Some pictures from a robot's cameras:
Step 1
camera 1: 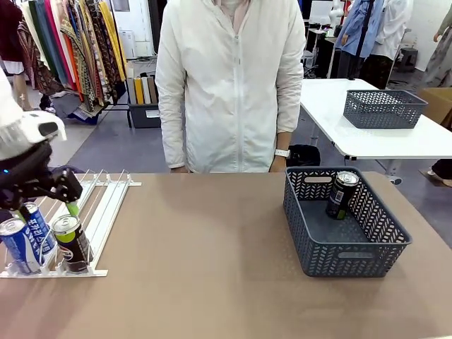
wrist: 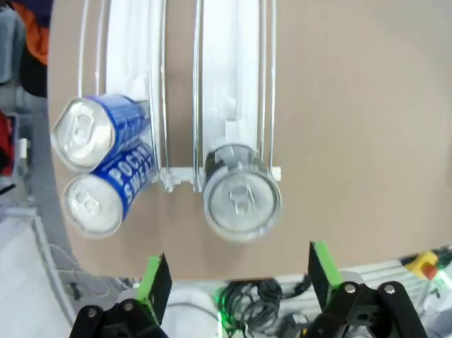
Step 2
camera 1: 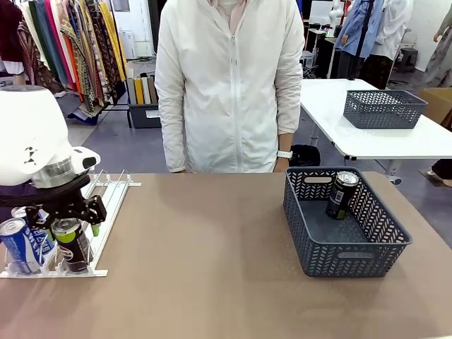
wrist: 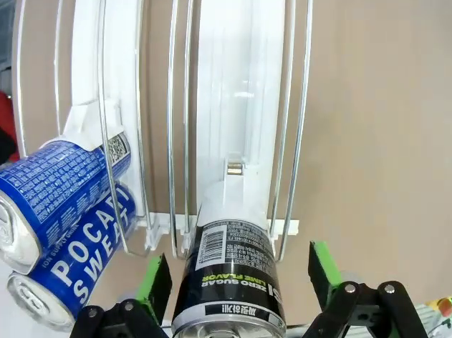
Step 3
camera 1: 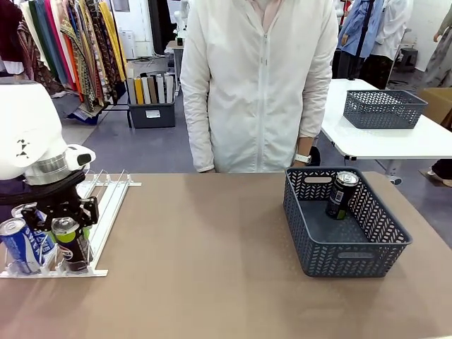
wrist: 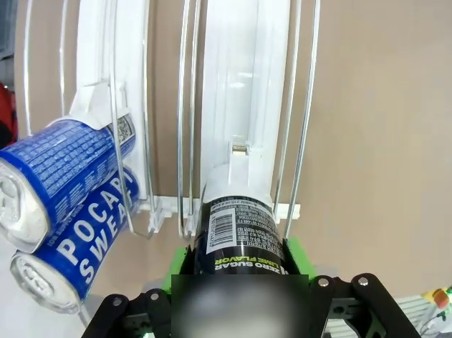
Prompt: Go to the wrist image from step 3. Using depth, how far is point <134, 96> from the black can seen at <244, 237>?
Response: 15.4 centimetres.

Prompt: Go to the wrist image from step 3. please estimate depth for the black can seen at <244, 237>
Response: 12.0 centimetres.

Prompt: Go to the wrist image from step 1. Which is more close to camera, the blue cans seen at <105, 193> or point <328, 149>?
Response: The blue cans seen at <105, 193>.

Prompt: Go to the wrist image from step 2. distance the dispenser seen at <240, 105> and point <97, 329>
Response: 17.7 centimetres.

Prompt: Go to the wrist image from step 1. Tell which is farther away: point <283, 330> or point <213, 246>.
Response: Point <283, 330>.

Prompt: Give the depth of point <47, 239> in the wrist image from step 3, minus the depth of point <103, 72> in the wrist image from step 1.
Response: -16.3 centimetres.

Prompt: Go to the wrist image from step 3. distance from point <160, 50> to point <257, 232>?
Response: 16.3 centimetres.

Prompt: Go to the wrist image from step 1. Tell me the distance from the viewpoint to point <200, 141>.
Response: 30.8 centimetres.

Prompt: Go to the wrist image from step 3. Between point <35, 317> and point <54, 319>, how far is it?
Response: 17.1 centimetres.

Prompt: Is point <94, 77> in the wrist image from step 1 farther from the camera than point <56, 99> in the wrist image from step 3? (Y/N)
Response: Y.

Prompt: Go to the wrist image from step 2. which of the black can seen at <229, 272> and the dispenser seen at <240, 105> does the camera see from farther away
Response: The dispenser.

